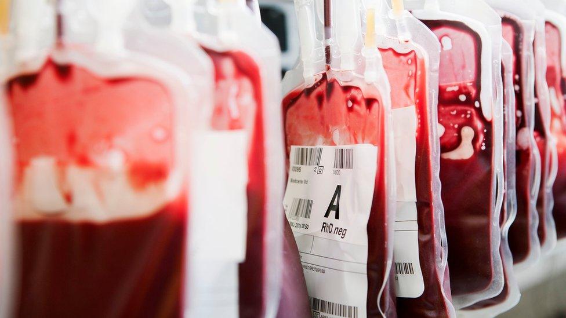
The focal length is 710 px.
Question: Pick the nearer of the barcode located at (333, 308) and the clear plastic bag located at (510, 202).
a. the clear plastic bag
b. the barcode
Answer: b

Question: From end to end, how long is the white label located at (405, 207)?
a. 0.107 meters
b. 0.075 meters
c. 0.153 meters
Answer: a

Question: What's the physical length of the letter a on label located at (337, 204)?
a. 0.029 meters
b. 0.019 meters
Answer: b

